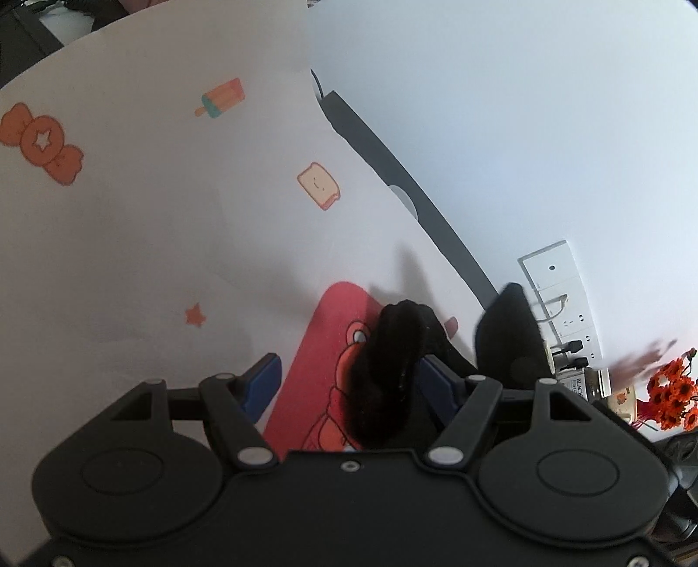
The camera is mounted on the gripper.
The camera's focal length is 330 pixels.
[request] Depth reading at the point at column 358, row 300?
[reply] Roughly 25.7 centimetres.
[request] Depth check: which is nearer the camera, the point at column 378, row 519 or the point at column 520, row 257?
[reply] Pretty sure it's the point at column 378, row 519.
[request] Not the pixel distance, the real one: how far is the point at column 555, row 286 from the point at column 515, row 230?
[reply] Estimated: 15.2 centimetres.
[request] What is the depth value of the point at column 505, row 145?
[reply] 37.7 centimetres from the camera.
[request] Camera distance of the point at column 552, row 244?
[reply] Somewhere near 45.9 centimetres.
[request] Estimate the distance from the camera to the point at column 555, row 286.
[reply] The camera is 51.0 centimetres from the point at column 555, row 286.
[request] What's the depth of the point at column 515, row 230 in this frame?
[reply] I'd say 46.1 centimetres.
